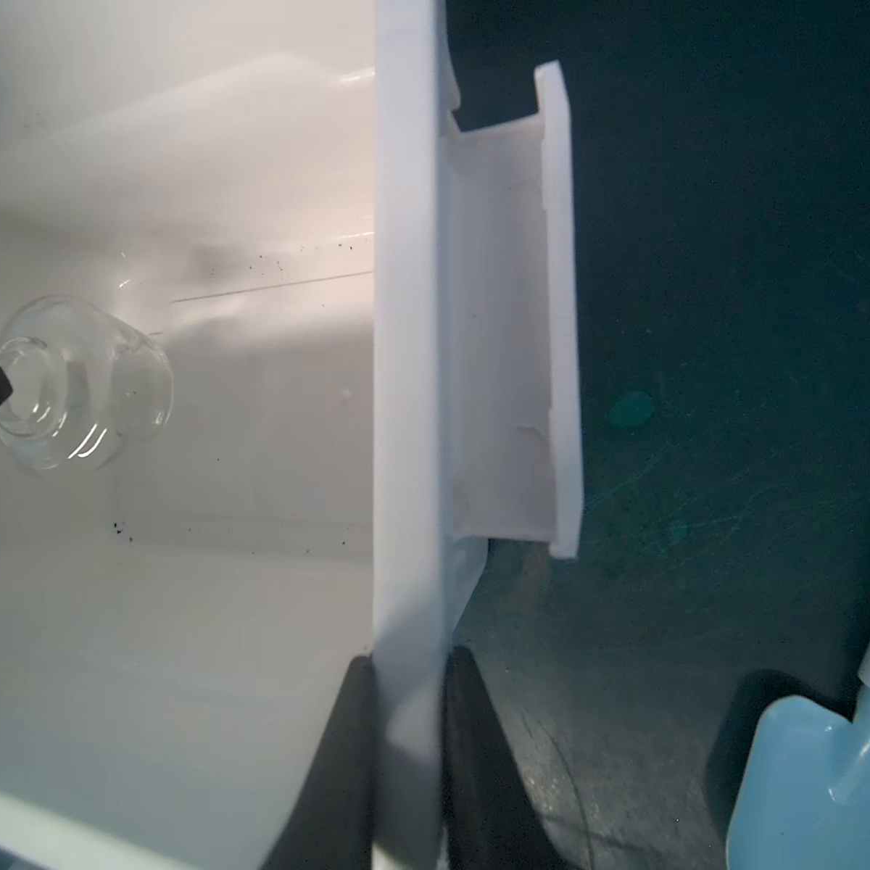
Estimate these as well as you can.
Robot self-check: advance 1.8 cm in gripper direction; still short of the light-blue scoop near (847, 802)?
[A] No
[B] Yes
[B] Yes
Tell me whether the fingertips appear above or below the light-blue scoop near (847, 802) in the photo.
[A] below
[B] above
[B] above
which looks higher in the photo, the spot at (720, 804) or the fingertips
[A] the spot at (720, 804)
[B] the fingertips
[B] the fingertips
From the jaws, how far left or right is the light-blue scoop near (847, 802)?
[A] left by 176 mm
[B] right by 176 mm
[B] right by 176 mm
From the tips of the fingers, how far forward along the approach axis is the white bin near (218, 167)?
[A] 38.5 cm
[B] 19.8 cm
[B] 19.8 cm
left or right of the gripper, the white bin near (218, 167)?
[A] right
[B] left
[B] left
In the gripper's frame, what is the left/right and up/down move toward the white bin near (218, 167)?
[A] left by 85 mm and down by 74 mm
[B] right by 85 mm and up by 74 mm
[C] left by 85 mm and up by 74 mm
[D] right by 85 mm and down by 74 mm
[C] left by 85 mm and up by 74 mm
